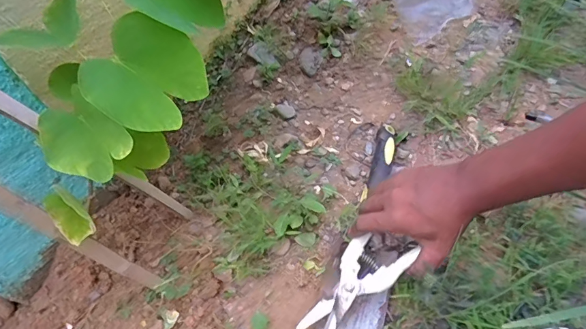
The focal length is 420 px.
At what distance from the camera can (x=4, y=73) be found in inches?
13.18

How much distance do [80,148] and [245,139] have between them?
271 mm

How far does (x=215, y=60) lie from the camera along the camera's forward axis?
60.2 centimetres

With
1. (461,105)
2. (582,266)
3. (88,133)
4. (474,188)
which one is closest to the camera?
(88,133)

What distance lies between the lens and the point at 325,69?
612 millimetres

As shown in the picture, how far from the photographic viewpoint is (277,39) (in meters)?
0.630

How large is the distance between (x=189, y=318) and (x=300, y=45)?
40.0 centimetres

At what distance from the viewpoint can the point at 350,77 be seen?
60.9cm

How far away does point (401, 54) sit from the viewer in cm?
62.1

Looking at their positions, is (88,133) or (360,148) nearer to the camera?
(88,133)

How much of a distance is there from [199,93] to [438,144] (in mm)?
372

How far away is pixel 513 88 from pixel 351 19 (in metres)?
0.251

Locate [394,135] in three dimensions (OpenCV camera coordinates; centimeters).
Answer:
(13.5, -3.9, 56.2)

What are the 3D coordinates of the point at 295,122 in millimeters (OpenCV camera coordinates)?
(3, -57, 581)

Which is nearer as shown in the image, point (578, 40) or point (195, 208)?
point (195, 208)

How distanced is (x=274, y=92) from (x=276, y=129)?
2.43 inches

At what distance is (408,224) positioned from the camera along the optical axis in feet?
1.285

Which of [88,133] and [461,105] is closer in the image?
[88,133]

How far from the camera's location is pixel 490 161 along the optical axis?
360mm

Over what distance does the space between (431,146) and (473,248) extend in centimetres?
14.7

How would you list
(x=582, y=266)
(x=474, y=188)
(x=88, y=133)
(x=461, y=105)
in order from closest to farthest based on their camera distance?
(x=88, y=133), (x=474, y=188), (x=582, y=266), (x=461, y=105)

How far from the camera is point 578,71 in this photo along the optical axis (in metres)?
0.601

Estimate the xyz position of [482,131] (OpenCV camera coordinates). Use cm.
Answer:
(25.8, -4.5, 57.3)
